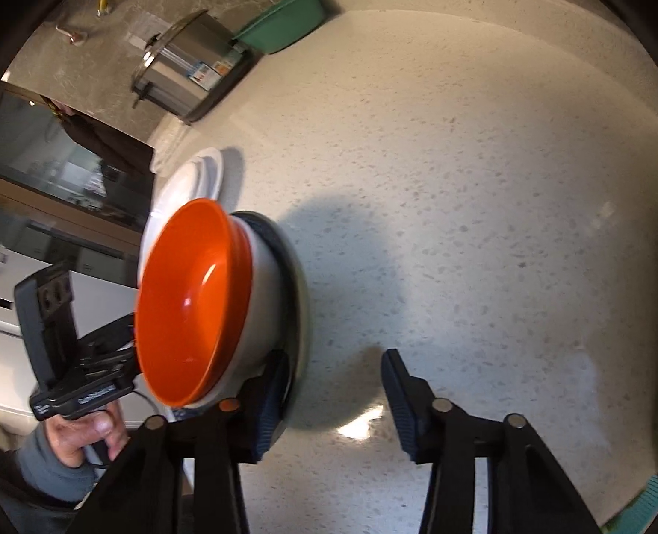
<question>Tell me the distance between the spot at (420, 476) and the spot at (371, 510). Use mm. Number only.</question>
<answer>43</answer>
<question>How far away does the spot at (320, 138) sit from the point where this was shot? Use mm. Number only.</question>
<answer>219</answer>
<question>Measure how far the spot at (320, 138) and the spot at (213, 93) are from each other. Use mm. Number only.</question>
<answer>424</answer>
